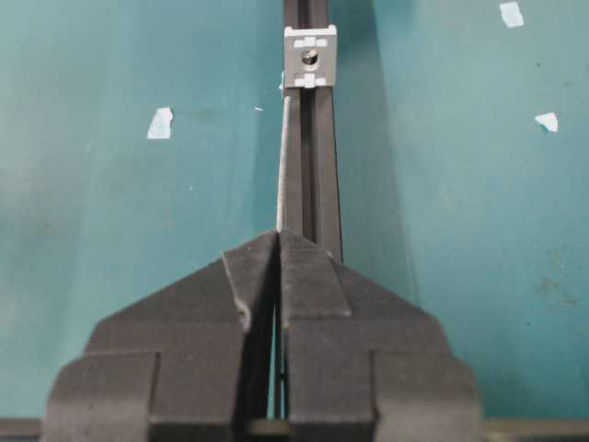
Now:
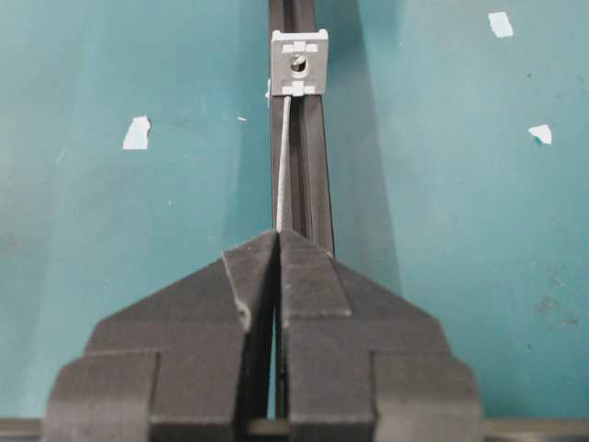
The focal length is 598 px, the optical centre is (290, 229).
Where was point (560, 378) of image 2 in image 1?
[558, 354]
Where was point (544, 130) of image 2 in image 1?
[550, 118]
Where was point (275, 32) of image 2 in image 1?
[287, 29]
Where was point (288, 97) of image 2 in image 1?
[300, 89]
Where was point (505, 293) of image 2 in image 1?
[507, 274]
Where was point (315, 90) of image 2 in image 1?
[325, 82]
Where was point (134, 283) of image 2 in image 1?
[158, 264]
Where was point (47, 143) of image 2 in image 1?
[76, 133]
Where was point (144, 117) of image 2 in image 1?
[167, 108]
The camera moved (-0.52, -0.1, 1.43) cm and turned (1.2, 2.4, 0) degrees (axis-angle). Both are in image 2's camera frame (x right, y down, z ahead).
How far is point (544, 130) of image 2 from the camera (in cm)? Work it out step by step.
In image 1: (550, 118)
Lens distortion: small
Without the rotation = (550, 118) rotated by (-1.2, -2.4, 0) degrees = (520, 133)
Shift in x = 520 − 544 = -24 px
Pixels from centre = 520 − 290 = 230 px
Depth = (focal length × move right − pixels from centre × move ahead) / shift = (598 × (-0.52) − 230 × 1.43) / (-24) = (-310.96 − 328.9) / (-24) = -639.86 / (-24) = 26.7 cm
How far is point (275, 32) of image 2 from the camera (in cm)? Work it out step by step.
In image 1: (287, 29)
Lens distortion: small
Without the rotation = (287, 29) rotated by (-1.2, -2.4, 0) degrees = (262, 43)
Shift in x = 262 − 275 = -13 px
Pixels from centre = 262 − 290 = -28 px
Depth = (focal length × move right − pixels from centre × move ahead) / shift = (598 × (-0.52) − (-28) × 1.43) / (-13) = (-310.96 − (-40.04)) / (-13) = -270.92 / (-13) = 20.8 cm
